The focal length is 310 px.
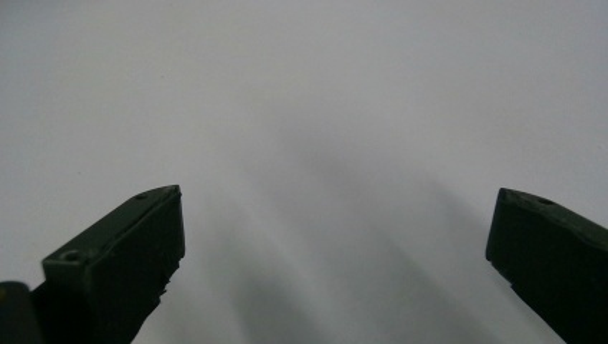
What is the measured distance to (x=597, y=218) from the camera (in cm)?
12.4

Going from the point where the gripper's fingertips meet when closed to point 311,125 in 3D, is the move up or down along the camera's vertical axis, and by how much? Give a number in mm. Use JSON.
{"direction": "up", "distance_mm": 30}

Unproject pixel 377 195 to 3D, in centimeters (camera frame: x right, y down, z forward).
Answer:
(3.2, 1.0, 13.4)

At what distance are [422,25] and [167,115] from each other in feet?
0.534

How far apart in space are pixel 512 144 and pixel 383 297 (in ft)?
0.317

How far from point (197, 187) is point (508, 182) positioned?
0.136 metres

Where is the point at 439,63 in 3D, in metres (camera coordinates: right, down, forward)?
(0.077, -0.061, 0.176)

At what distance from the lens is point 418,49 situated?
18.3 centimetres

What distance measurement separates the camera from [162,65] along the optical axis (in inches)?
7.19

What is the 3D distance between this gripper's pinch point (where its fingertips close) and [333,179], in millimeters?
27

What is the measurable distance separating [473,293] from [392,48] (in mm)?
138

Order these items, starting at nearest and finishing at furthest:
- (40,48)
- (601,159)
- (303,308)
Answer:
(303,308)
(601,159)
(40,48)

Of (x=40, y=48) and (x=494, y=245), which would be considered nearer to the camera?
(x=494, y=245)

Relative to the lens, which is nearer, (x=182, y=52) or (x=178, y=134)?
(x=178, y=134)

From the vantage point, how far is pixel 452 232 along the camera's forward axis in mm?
123

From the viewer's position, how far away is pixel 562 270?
66 mm

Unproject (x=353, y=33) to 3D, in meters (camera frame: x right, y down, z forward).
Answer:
(0.031, -0.086, 0.193)

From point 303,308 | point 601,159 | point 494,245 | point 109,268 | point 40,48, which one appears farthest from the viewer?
point 40,48

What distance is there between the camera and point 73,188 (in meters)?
0.140

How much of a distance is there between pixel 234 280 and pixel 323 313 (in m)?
0.035

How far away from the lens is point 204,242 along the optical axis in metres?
0.125

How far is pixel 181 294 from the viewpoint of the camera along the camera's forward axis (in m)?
0.115

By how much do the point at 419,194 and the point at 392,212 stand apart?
15 mm

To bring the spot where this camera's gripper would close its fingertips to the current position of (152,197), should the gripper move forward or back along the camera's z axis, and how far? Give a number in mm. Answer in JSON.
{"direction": "back", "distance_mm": 35}

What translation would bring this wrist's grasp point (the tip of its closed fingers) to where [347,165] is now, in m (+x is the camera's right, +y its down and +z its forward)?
(0.011, -0.009, 0.030)

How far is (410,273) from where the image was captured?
11.6cm

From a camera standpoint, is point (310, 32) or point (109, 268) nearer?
point (109, 268)
